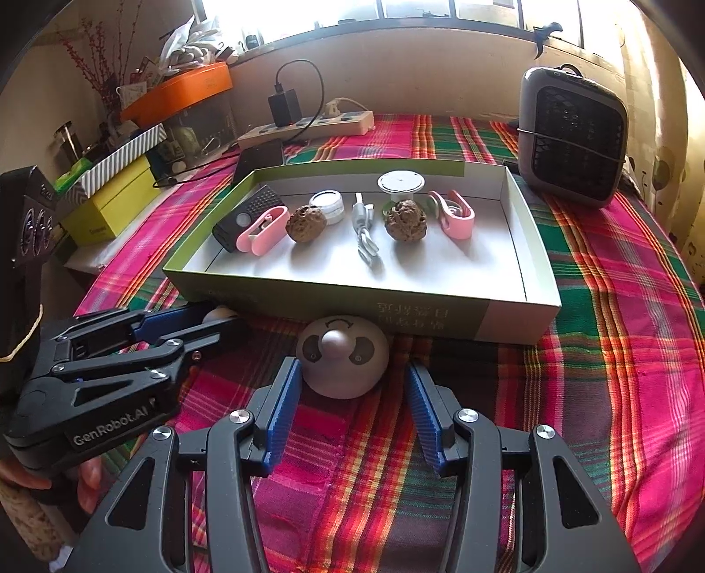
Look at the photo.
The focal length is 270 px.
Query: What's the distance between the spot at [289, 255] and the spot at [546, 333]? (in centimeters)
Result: The direct distance between the spot at [289, 255] and the spot at [546, 333] works out to 18.1 cm.
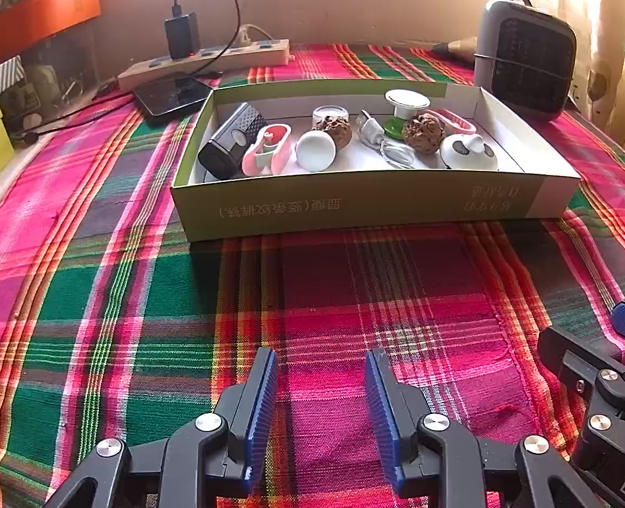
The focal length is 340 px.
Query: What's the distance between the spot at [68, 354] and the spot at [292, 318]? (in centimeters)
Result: The direct distance between the spot at [68, 354] and the spot at [292, 318] works out to 11.3 cm.
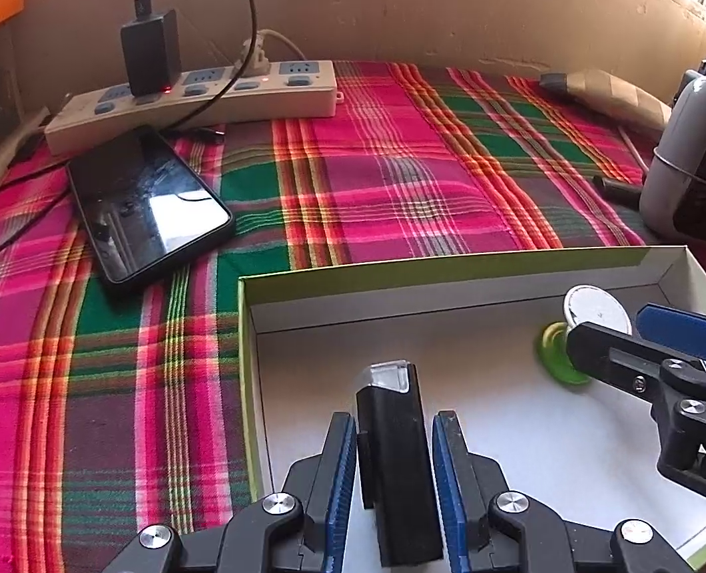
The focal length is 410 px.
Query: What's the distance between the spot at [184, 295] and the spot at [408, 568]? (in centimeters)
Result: The direct distance between the spot at [184, 295] and the spot at [408, 568] works out to 15.0 cm.
